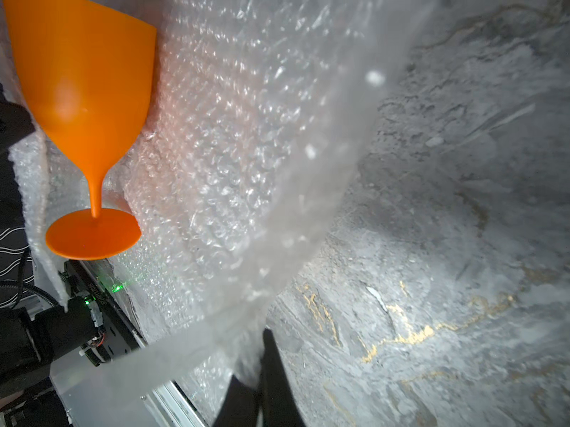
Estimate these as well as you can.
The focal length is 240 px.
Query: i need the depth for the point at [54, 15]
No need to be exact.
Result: 5 inches
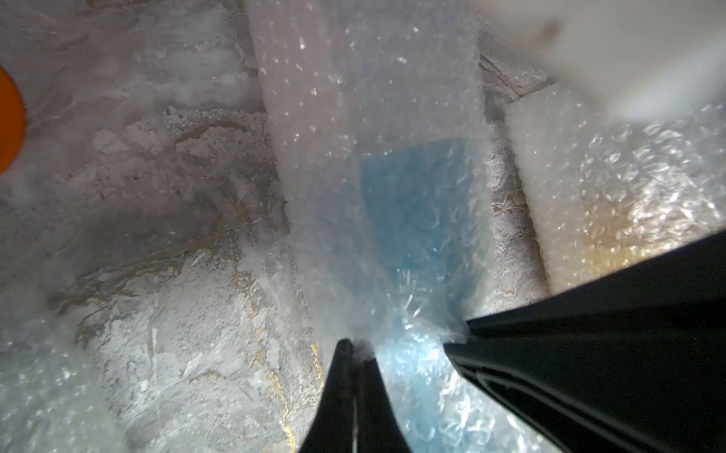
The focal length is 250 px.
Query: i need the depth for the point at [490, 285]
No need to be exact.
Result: 7 inches
